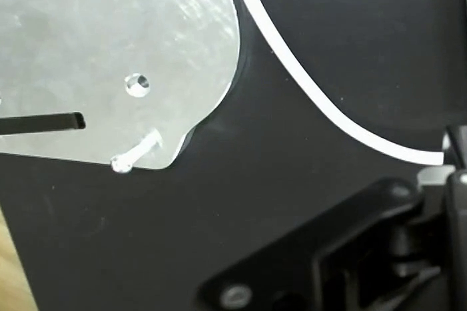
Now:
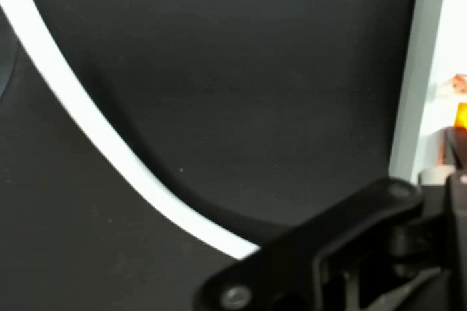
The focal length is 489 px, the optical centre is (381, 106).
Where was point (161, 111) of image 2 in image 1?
[325, 61]
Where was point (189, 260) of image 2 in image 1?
[357, 160]
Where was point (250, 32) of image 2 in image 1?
[366, 1]
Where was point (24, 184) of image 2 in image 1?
[258, 122]
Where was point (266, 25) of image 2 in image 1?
out of view
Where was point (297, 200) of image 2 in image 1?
[416, 107]
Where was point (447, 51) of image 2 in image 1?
out of view
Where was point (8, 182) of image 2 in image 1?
[250, 122]
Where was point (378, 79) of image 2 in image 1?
[450, 13]
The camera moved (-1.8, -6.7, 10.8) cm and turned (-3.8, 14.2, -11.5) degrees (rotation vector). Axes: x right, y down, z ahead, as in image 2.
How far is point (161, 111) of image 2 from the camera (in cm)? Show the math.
In image 1: (325, 61)
Lens distortion: small
With the camera's turn undone = (325, 61) rotated by (3.8, -14.2, 11.5) degrees = (210, 1)
Disparity in y = 1 - 111 = -110 px
Pixels from centre = 1 - 106 = -105 px
Depth = (focal length × move down - pixels from centre × move ahead) / disparity = (489 × (-6.7) - (-105) × 10.8) / (-110) = (-3276.3 - (-1134)) / (-110) = -2142.3 / (-110) = 19.5 cm
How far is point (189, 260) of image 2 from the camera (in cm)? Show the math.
In image 1: (357, 160)
Lens distortion: small
With the camera's turn undone = (357, 160) rotated by (3.8, -14.2, 11.5) degrees = (225, 111)
Disparity in y = 111 - 260 = -149 px
Pixels from centre = 111 - 106 = 5 px
Depth = (focal length × move down - pixels from centre × move ahead) / disparity = (489 × (-6.7) - 5 × 10.8) / (-149) = (-3276.3 - 54) / (-149) = -3330.3 / (-149) = 22.4 cm
